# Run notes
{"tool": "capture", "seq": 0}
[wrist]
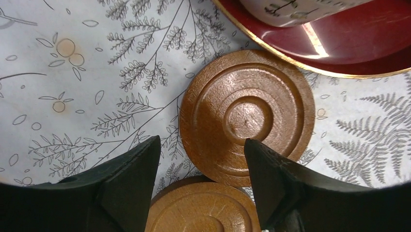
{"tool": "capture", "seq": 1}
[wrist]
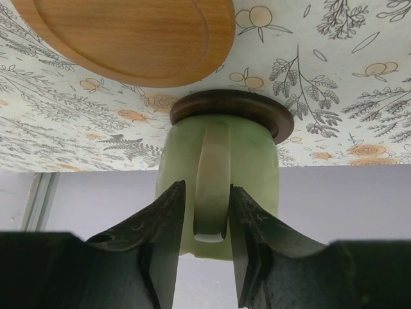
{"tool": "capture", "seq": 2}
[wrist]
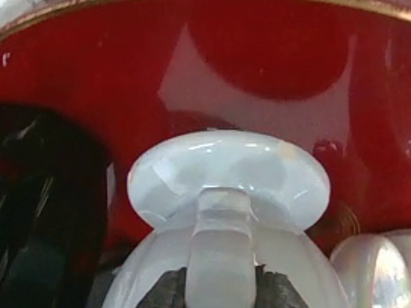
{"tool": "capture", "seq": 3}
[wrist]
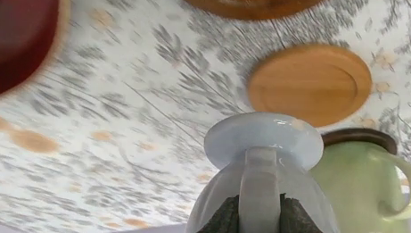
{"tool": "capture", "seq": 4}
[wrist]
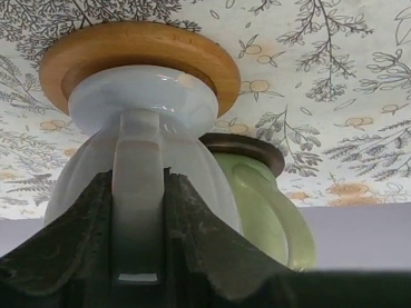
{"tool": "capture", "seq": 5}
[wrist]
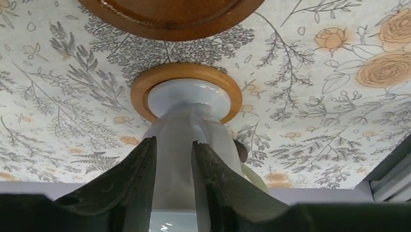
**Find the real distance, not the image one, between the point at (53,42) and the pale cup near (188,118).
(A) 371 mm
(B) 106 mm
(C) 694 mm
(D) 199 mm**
(B)

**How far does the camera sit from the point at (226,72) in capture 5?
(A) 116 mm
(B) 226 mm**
(B)

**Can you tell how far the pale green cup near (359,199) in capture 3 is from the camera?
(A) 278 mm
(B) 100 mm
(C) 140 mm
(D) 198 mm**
(A)

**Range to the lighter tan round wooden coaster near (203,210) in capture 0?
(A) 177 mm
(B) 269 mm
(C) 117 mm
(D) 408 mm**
(A)

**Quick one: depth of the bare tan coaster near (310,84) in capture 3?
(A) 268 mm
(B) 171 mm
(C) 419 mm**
(A)

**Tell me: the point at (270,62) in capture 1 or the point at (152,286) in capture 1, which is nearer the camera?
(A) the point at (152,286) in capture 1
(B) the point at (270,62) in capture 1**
(A)

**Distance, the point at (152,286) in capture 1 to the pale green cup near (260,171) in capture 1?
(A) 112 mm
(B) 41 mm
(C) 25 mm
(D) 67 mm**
(A)

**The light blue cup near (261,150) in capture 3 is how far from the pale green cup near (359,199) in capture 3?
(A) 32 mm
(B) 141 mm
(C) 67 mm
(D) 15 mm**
(B)

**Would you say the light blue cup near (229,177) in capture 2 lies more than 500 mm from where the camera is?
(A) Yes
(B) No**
(B)

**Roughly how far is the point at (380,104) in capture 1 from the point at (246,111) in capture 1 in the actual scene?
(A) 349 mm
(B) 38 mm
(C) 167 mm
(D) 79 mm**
(D)

